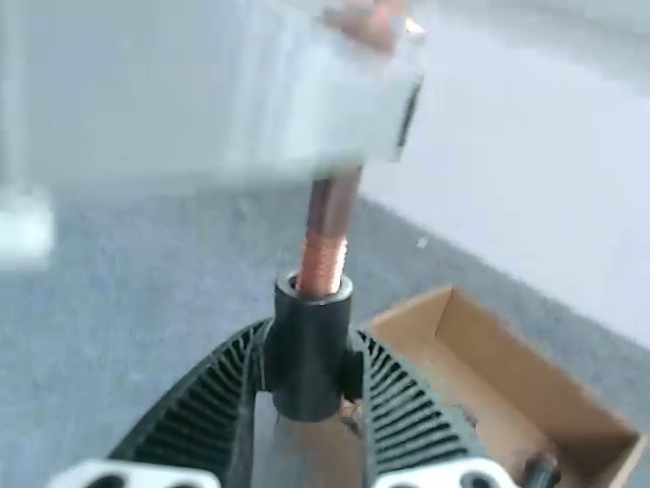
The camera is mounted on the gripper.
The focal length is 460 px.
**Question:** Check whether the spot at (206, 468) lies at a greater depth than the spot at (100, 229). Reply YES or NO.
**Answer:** NO.

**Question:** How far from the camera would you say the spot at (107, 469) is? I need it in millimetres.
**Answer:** Approximately 68 mm.

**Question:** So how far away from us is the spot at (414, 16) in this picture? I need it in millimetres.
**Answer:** Approximately 449 mm.

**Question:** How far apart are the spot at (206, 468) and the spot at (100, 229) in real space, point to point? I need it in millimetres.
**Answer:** Approximately 359 mm.

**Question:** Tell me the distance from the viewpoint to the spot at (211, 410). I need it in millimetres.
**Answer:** Approximately 90 mm.

